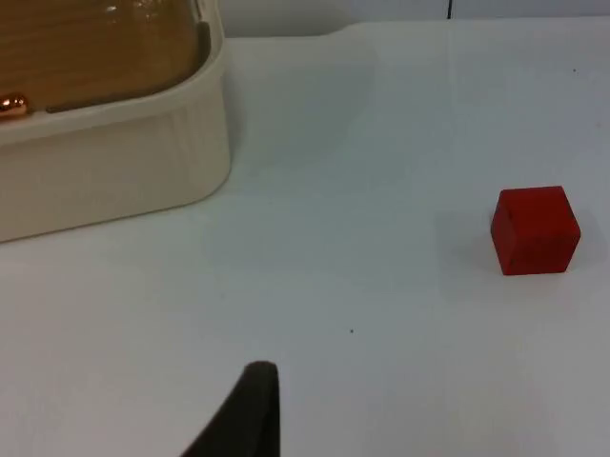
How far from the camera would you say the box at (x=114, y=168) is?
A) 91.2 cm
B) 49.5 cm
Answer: B
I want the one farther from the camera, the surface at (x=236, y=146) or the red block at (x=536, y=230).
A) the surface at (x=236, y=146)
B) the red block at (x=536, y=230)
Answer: A
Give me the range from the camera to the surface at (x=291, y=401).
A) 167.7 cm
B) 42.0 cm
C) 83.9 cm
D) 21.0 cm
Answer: B
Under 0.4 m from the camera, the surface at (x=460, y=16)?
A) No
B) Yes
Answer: A
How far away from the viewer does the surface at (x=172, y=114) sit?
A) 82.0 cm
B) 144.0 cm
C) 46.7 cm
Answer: C
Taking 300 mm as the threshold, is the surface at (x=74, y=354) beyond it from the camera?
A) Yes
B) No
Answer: A
